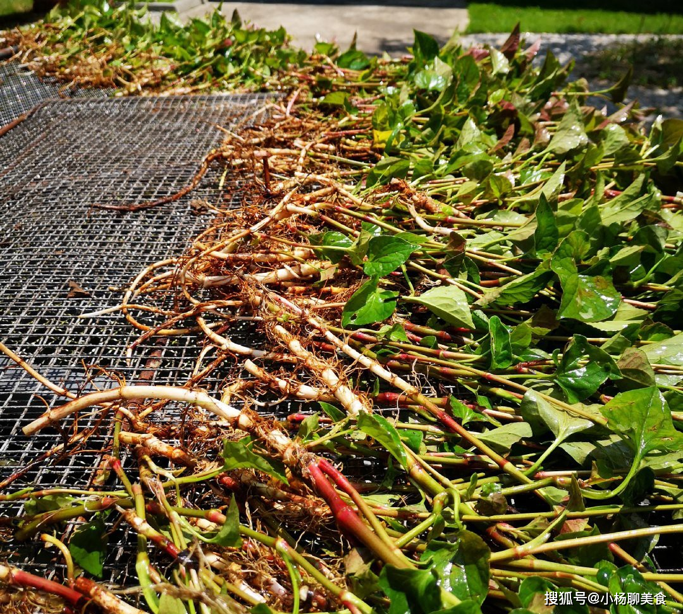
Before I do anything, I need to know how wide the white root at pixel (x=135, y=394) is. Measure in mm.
7 mm
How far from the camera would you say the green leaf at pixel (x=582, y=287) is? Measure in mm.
382 mm
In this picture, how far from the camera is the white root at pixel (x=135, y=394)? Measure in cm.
34.9 cm
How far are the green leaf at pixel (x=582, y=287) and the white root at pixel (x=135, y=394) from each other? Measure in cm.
26.3 cm
